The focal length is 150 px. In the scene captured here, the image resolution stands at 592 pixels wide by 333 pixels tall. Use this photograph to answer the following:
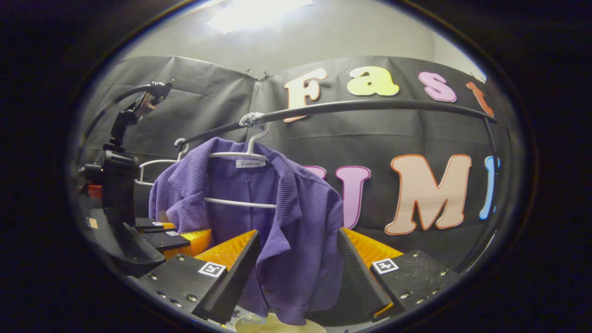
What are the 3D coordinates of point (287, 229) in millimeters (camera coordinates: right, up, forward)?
(-15, -110, 226)

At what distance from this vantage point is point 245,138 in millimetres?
746

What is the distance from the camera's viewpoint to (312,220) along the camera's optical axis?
0.808 ft

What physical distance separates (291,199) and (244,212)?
9.6 cm

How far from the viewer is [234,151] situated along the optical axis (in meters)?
0.254

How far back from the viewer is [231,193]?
24.2cm

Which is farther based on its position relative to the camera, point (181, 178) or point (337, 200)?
point (337, 200)

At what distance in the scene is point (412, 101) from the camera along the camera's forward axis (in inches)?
5.55

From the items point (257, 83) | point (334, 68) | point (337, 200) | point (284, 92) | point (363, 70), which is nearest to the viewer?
point (337, 200)

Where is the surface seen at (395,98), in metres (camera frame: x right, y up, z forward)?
(0.399, 0.329, 0.433)

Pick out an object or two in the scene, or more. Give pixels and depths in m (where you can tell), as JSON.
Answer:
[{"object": "jacket", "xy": [305, 222], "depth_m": 0.242}, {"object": "cream hamper", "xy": [278, 326]}]

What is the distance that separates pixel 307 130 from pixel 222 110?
48.8 cm

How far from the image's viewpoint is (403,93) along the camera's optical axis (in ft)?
1.351

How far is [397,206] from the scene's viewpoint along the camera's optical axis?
1.290 feet

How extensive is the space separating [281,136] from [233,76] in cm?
62.6

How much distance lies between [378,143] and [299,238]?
43.5cm

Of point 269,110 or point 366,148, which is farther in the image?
point 269,110

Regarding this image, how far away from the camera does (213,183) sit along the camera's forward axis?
0.236 meters
